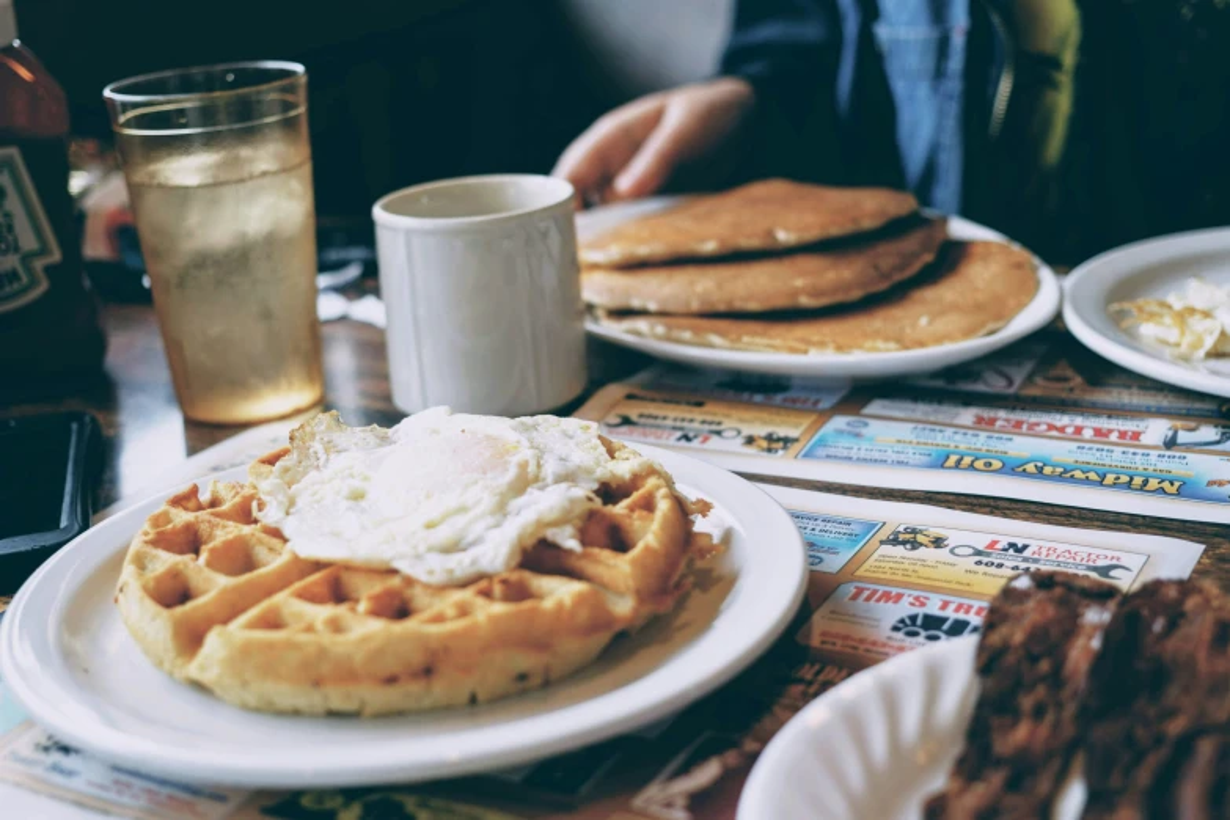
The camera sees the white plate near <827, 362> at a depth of 29 inches.
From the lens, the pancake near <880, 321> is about 30 inches away.
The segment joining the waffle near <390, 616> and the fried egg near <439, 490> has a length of 2 inches.
